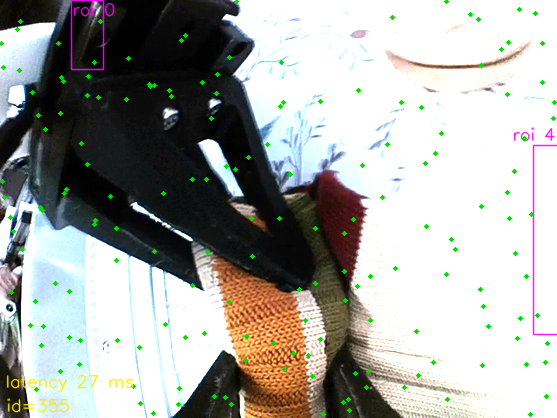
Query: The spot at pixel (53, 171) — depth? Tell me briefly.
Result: The depth of the spot at pixel (53, 171) is 72 mm.
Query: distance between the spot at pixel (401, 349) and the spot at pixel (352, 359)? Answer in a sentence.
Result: The spot at pixel (352, 359) lies at a distance from the spot at pixel (401, 349) of about 17 mm.
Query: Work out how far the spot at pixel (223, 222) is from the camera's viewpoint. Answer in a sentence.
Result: Measured from the camera, the spot at pixel (223, 222) is 73 mm away.
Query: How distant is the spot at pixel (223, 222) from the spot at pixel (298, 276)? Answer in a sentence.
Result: In the real scene, the spot at pixel (298, 276) and the spot at pixel (223, 222) are separated by 26 mm, point to point.
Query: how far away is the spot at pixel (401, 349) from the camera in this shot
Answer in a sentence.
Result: Relative to the camera, the spot at pixel (401, 349) sits at a depth of 82 mm.
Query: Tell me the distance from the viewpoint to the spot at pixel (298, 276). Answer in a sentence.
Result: The spot at pixel (298, 276) lies at roughly 81 mm from the camera.
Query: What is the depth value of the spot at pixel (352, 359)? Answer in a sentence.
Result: From the lens, the spot at pixel (352, 359) is about 80 mm away.
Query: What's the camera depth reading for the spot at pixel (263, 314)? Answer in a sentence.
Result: The spot at pixel (263, 314) is at a depth of 75 mm.
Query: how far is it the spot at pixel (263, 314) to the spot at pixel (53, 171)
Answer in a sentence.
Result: The real-world distance between the spot at pixel (263, 314) and the spot at pixel (53, 171) is approximately 76 mm.
